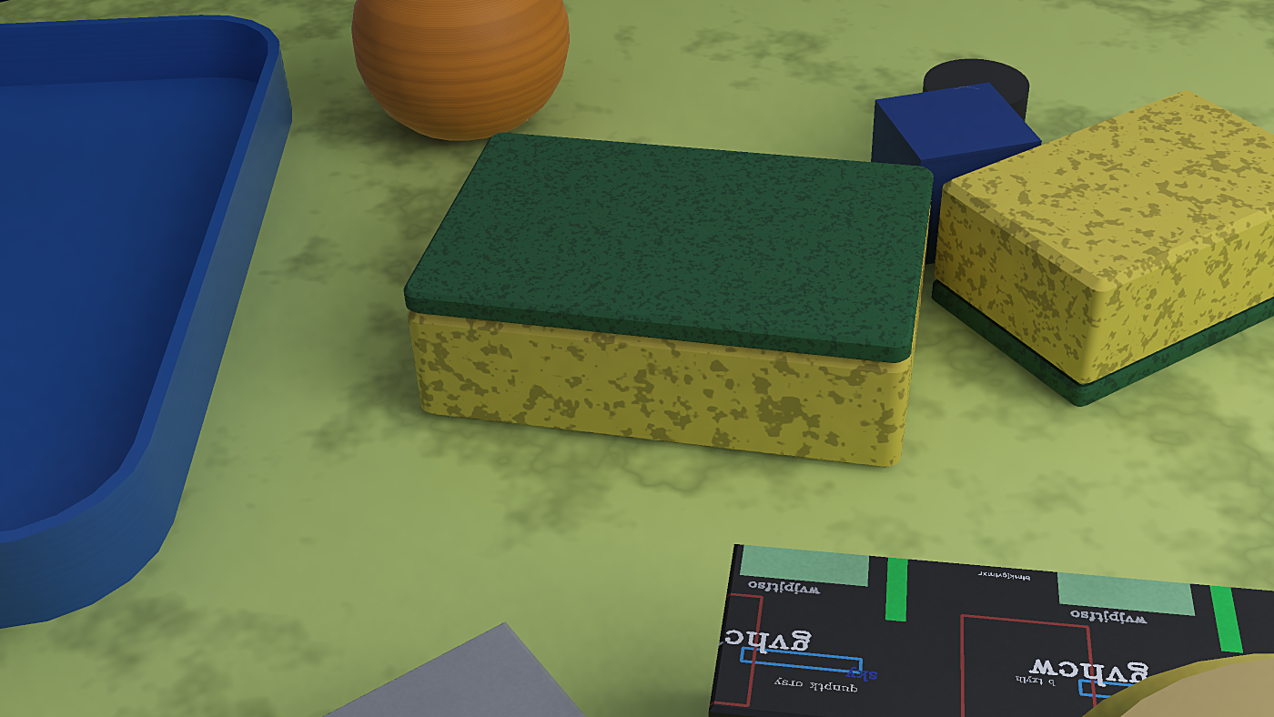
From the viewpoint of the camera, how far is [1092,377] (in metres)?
0.362

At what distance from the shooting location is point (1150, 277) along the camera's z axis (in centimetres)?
35.3

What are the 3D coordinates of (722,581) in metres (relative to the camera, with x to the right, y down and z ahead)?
(0.018, 0.047, 0.327)

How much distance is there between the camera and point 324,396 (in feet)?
1.250

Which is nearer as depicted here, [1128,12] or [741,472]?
[741,472]

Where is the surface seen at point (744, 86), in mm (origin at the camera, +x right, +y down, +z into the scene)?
(35, -87, 498)

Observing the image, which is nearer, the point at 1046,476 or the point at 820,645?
the point at 820,645

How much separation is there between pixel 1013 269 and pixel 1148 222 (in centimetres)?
3.3

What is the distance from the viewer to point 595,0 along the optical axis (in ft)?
1.813

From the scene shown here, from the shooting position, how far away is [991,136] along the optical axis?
0.403m

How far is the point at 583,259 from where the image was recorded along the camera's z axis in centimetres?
35.8

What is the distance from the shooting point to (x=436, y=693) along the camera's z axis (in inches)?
10.67

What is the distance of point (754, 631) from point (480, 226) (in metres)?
0.146

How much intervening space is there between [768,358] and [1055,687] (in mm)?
111

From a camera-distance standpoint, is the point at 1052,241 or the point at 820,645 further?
the point at 1052,241

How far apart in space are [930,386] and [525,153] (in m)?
0.118

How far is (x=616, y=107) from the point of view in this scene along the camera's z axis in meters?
0.490
